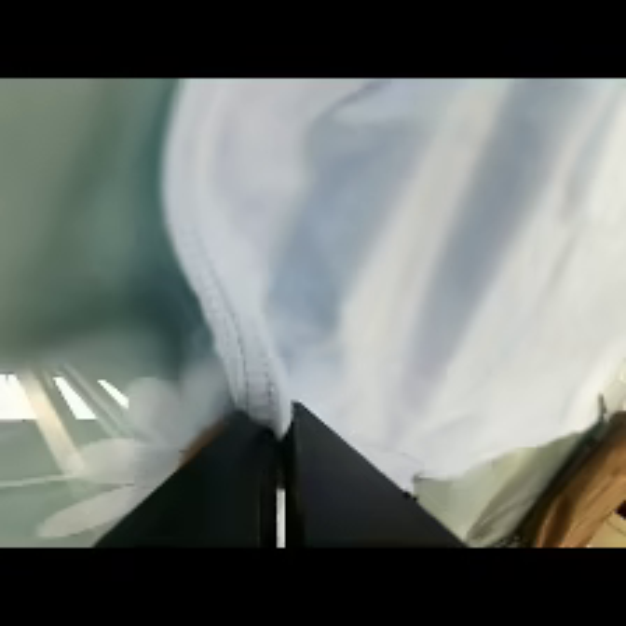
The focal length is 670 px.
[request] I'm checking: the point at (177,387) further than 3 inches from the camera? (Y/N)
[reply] Y
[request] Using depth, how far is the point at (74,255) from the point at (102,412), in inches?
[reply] 1.9 inches
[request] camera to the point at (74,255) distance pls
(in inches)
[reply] 5.4 inches
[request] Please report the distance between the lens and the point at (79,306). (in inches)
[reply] 5.7 inches
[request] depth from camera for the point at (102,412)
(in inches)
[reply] 6.6 inches
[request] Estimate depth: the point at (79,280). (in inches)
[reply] 5.6 inches
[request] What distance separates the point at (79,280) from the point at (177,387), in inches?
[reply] 2.0 inches
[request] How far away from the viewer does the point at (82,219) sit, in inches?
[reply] 5.3 inches
